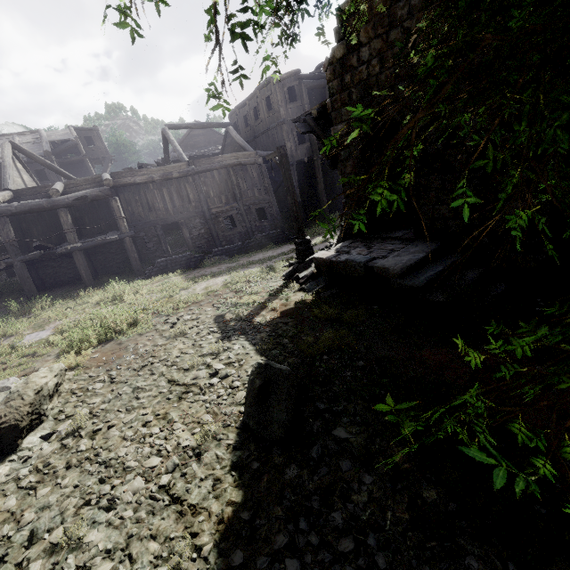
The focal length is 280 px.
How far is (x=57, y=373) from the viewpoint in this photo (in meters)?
5.53

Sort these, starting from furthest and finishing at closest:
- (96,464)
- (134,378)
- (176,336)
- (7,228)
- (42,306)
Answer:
(7,228) > (42,306) > (176,336) > (134,378) > (96,464)

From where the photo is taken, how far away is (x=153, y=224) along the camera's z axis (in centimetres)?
1734

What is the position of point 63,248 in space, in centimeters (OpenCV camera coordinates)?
(-1024, -171, 1319)

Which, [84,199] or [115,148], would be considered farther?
[115,148]

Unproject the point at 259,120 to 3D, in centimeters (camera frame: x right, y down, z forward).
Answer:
(-203, -1315, 2281)

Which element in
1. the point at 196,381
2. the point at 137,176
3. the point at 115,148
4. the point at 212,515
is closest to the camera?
the point at 212,515

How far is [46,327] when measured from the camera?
31.0 ft

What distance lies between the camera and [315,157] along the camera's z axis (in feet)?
72.1

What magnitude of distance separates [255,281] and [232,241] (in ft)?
30.4

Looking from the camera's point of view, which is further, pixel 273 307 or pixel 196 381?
pixel 273 307

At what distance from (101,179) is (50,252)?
16.2ft

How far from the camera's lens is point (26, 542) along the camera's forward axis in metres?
3.34

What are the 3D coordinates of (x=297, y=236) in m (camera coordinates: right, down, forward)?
(0.53, -1.99, 11.70)

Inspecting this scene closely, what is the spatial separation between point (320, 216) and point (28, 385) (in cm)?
2316

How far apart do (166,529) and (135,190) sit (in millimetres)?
17422

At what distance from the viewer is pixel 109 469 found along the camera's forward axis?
4082 mm

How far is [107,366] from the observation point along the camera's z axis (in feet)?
22.0

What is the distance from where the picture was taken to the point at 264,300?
9.27 metres

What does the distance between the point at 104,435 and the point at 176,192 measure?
15.9 meters

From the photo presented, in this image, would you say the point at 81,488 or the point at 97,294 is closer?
the point at 81,488

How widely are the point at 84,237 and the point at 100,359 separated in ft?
38.9

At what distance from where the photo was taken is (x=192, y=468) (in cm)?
390
